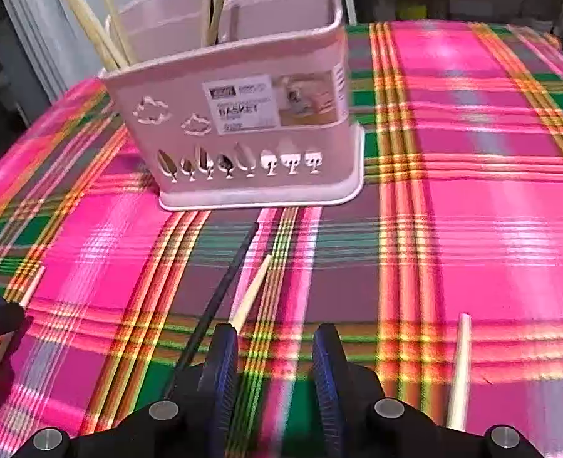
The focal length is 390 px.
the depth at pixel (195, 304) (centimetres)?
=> 20 cm.
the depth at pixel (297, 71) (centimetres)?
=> 18 cm.
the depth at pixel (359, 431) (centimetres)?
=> 7 cm.
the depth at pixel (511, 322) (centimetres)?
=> 16 cm.
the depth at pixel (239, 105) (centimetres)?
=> 20 cm.
